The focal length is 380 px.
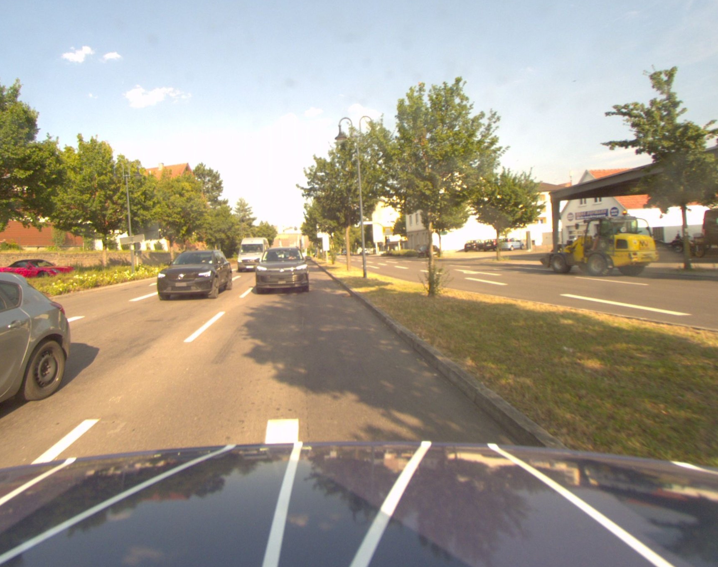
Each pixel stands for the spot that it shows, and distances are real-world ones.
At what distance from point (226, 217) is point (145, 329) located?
35.6 meters

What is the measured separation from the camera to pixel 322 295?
13089 millimetres

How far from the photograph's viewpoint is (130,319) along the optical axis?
352 inches

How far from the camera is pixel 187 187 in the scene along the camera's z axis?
29555 millimetres

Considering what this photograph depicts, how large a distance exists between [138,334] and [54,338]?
372cm

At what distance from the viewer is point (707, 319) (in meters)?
8.49

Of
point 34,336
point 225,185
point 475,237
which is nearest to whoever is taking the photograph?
point 34,336

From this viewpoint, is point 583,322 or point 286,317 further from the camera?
point 286,317

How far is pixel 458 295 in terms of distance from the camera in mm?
11536

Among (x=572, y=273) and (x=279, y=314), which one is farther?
(x=572, y=273)

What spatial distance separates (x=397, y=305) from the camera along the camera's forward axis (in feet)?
31.9

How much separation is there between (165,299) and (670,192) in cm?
1958

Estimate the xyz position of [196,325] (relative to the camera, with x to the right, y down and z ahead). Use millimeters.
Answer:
(-3709, 960, 8124)

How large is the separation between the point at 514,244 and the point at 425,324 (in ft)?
136

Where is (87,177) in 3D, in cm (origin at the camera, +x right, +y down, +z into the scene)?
(-1548, -599, 1893)

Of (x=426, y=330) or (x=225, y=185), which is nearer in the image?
(x=426, y=330)

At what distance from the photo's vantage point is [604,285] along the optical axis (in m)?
14.5

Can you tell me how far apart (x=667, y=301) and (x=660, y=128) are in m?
9.89

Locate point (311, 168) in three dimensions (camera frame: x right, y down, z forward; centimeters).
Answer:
(-266, -613, 1969)

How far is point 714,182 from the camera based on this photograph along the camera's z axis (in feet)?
51.9

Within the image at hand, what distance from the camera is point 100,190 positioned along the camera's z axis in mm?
19928

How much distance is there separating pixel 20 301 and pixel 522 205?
29.3 meters

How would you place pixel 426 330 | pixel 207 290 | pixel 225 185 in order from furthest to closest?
pixel 225 185 > pixel 207 290 > pixel 426 330
